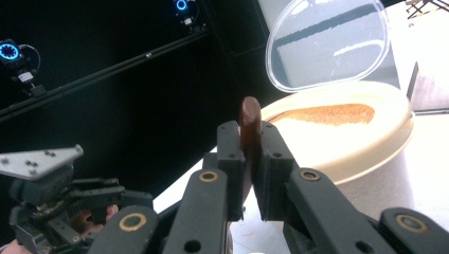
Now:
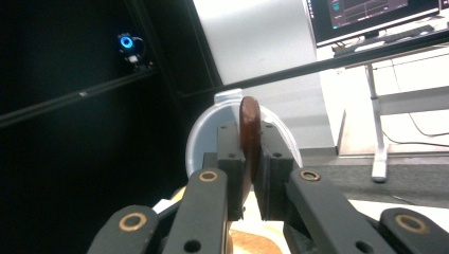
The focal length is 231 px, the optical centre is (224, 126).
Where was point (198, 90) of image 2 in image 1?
[251, 48]
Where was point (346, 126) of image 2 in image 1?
[418, 81]
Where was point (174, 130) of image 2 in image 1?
[228, 90]
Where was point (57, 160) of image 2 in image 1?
[133, 114]
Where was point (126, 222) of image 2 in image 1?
on the gripper
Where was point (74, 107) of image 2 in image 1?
[142, 68]
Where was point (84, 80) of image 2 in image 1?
[148, 44]
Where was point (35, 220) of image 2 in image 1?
[122, 163]
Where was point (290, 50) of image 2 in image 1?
out of view
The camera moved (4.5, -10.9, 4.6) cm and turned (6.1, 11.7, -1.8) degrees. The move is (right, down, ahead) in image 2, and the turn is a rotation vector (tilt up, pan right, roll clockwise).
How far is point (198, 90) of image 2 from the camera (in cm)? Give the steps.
In image 1: (251, 48)
Lens distortion: small
Corrected for the turn = (251, 48) rotated by (-6.1, -11.7, 1.8) degrees = (206, 75)
Disparity in y = 75 − 90 = -15 px
Pixels from centre = 75 − 126 = -51 px
Depth = (focal length × move down − pixels from centre × move ahead) ÷ disparity = (231 × (-10.9) − (-51) × 4.6) ÷ (-15) = (-2517.9 − (-234.6)) ÷ (-15) = -2283.3 ÷ (-15) = 152.2 cm
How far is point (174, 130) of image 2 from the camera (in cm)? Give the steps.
In image 1: (228, 90)
Lens distortion: small
Corrected for the turn = (228, 90) rotated by (-6.1, -11.7, 1.8) degrees = (181, 114)
Disparity in y = 114 − 130 = -16 px
Pixels from centre = 114 − 126 = -12 px
Depth = (focal length × move down − pixels from centre × move ahead) ÷ disparity = (231 × (-10.9) − (-12) × 4.6) ÷ (-16) = (-2517.9 − (-55.2)) ÷ (-16) = -2462.7 ÷ (-16) = 153.9 cm
